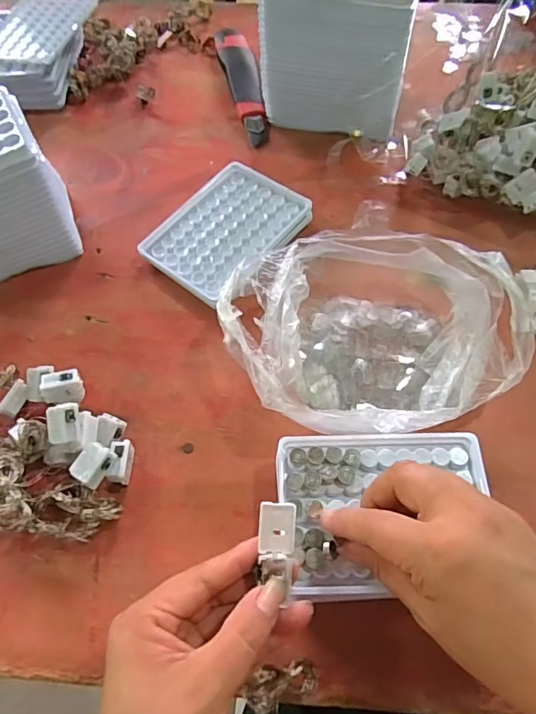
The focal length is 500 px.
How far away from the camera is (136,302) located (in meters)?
0.424

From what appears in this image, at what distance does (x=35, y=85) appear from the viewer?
517 mm

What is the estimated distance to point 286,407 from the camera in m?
0.327

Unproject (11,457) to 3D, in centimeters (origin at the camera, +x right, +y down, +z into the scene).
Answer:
(-17.2, 6.7, 33.6)

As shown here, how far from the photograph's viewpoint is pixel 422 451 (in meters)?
0.327

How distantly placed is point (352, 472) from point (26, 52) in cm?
53.3

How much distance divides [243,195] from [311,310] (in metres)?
0.131

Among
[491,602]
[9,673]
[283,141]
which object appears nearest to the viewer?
[491,602]

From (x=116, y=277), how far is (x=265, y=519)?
26.5 cm

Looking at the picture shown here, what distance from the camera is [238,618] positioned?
0.242 m

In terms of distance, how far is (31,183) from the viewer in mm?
386

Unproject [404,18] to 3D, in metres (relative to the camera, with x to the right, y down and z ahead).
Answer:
(0.110, -0.274, 0.405)

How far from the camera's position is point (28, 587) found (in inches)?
12.73

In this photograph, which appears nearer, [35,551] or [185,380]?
[35,551]

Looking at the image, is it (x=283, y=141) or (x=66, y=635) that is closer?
(x=66, y=635)

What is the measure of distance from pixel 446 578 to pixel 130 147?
477mm

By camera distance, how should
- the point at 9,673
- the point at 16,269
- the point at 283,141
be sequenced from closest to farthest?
the point at 9,673, the point at 16,269, the point at 283,141

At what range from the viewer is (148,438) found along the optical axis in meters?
0.367

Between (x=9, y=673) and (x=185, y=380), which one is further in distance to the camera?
(x=185, y=380)

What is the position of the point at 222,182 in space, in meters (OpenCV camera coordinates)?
(-0.042, -0.162, 0.464)

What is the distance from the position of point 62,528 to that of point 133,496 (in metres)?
0.048

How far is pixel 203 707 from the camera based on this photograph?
22.2cm

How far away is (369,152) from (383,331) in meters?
0.194
